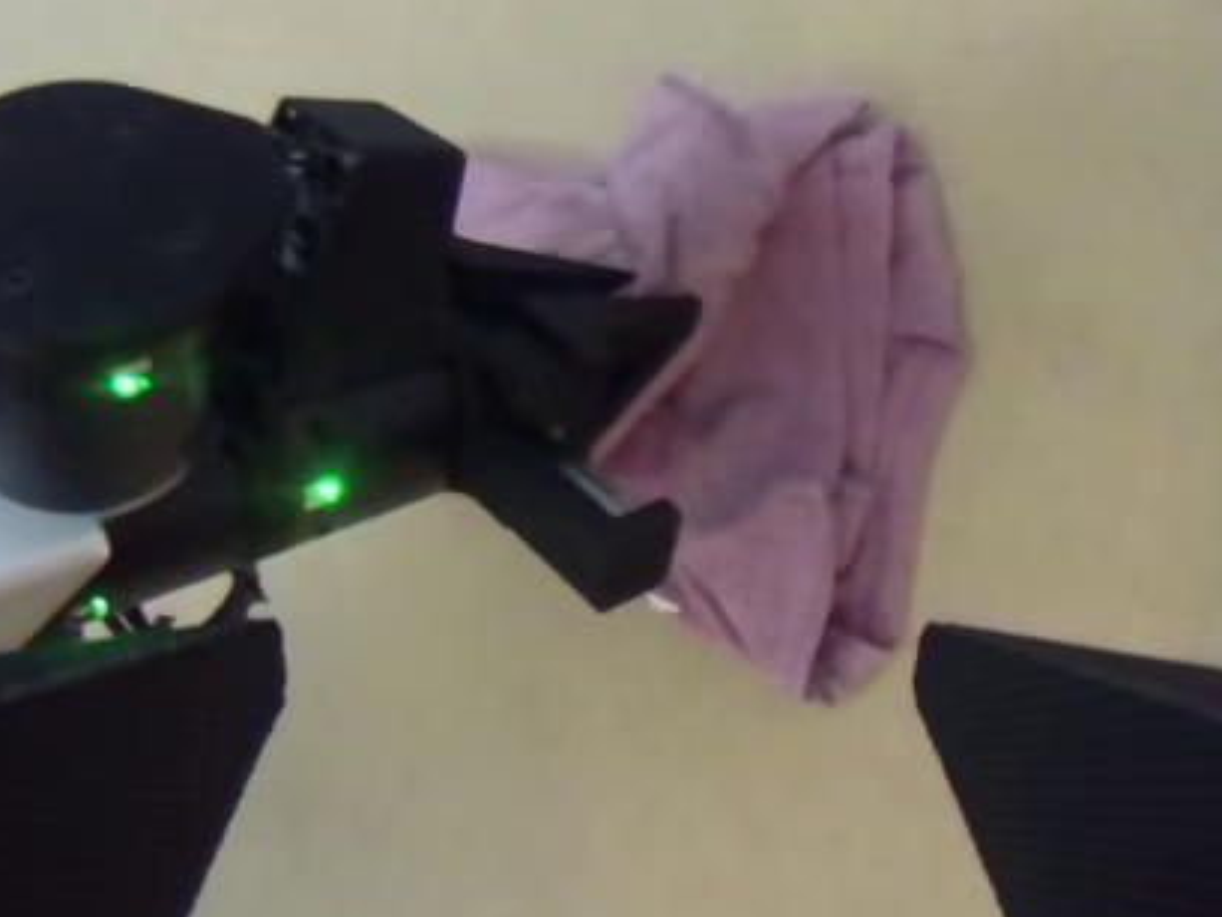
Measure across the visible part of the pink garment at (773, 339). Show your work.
Real size ≈ 21.2 cm
Endpoints: (643, 108), (910, 582)
Apparent size = √((910 − 643)² + (582 − 108)²) = 544 px
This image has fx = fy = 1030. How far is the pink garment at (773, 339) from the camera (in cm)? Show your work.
Depth = focal length × real size / apparent size = 1030 × 21.2 / 544 = 40.1 cm
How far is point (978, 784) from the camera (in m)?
0.092
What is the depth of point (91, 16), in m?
0.512
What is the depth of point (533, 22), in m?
0.442
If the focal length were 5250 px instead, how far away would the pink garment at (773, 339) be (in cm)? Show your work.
Depth = focal length × real size / apparent size = 5250 × 21.2 / 544 = 204.6 cm
